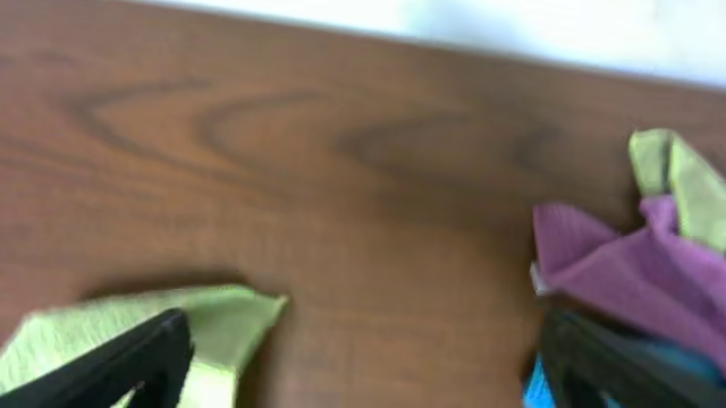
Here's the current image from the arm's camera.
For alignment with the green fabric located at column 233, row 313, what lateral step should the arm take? 3.2 inches to the left
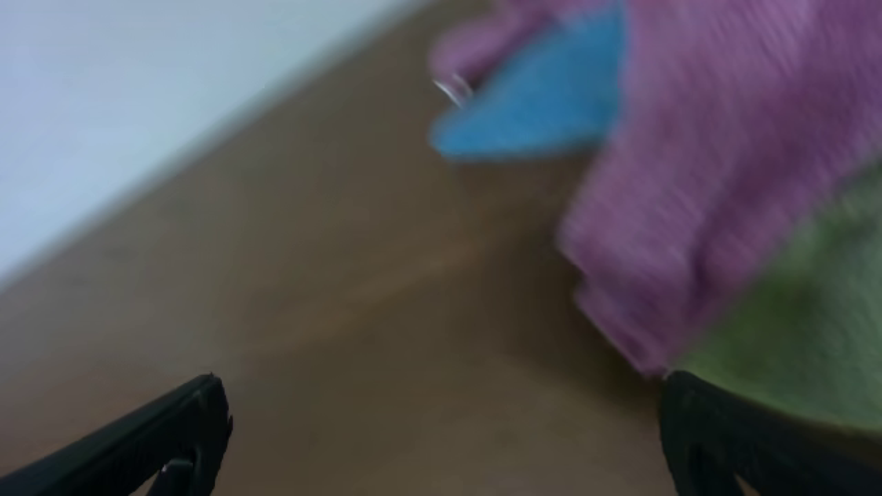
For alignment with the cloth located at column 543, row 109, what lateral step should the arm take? 2.7 inches to the right
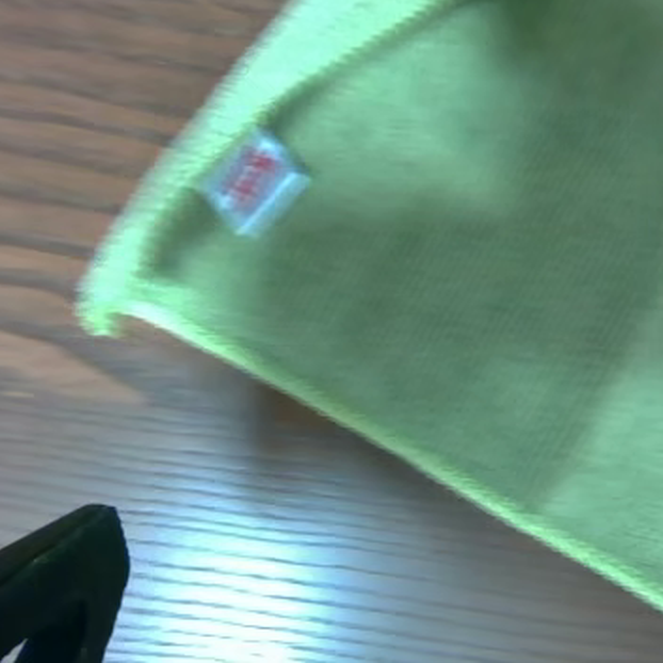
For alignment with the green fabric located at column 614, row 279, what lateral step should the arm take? 2.2 inches to the right
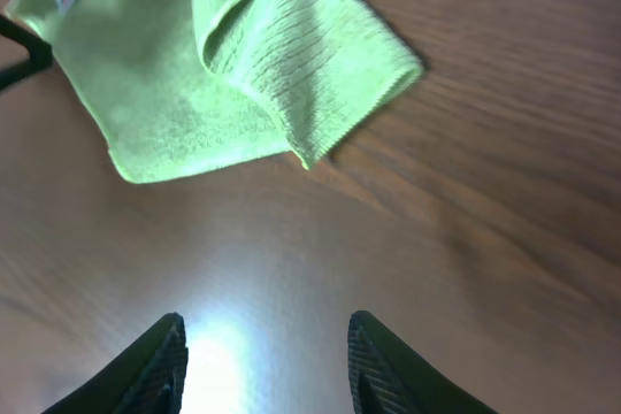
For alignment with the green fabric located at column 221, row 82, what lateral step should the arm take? 1.2 inches to the left
